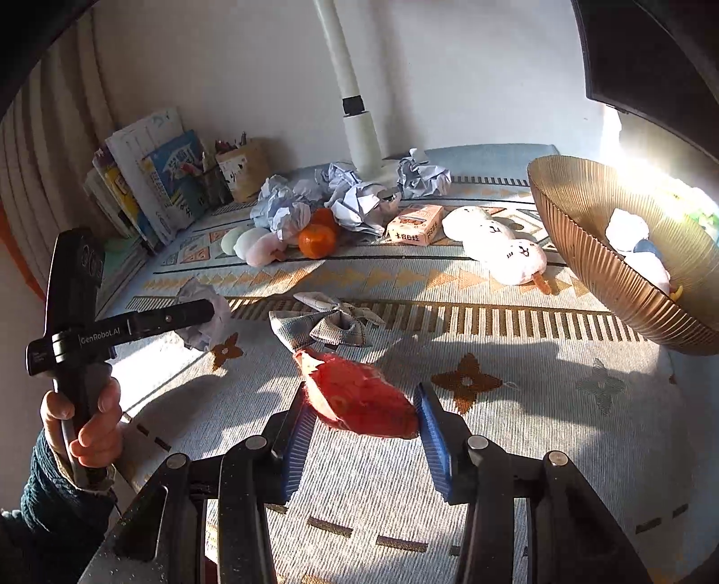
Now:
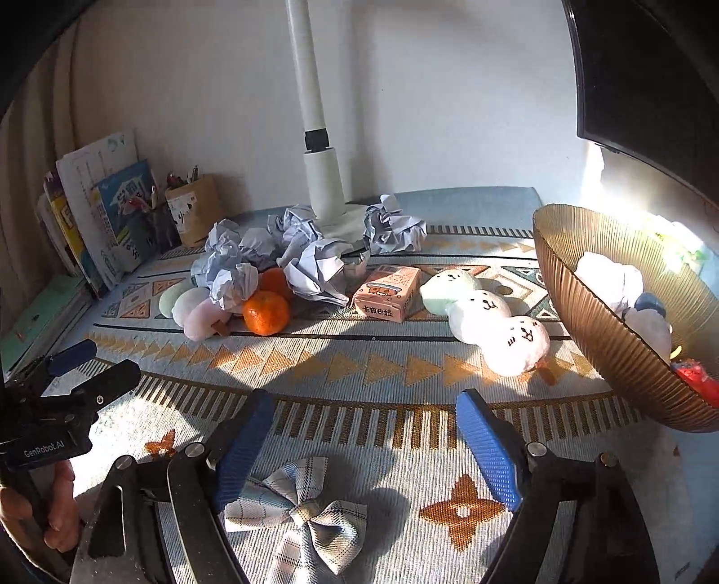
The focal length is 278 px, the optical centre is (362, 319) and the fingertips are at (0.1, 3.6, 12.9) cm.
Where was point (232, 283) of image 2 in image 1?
[290, 216]
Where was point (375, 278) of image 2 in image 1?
[406, 213]
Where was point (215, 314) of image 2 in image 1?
[274, 244]
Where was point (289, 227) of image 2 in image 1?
[333, 177]
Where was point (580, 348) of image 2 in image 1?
[576, 274]
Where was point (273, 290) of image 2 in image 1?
[323, 223]
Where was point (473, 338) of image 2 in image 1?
[481, 255]
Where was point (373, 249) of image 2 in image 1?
[406, 194]
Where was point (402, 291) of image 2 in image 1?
[427, 221]
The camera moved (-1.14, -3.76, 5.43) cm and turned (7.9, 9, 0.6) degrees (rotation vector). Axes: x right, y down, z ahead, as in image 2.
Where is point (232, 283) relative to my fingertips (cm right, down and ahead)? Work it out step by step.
Match in image 1: (290, 216)
Lens distortion: too large to triangulate
Depth by eye ≈ 19.6 cm
Right of the camera ≈ -10.0 cm
Down from the camera ≈ -2.7 cm
From the fingertips = (right, down, depth) - fingertips = (-10.0, -2.7, 19.6) - (0.1, 3.6, 12.9) = (-10.1, -6.3, 6.7) cm
Between the fingers? no
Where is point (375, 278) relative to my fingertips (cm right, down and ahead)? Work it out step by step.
Match in image 1: (406, 213)
Lens distortion: too large to triangulate
Depth by eye ≈ 23.9 cm
Right of the camera = (x - centre x) · depth / focal length = (375 - 362) · 23.9 / 278 = 1.1 cm
Down from the camera = (y - centre y) · depth / focal length = (278 - 319) · 23.9 / 278 = -3.5 cm
From the fingertips = (right, down, depth) - fingertips = (1.1, -3.5, 23.9) - (0.1, 3.6, 12.9) = (1.0, -7.1, 11.0) cm
Between the fingers? no
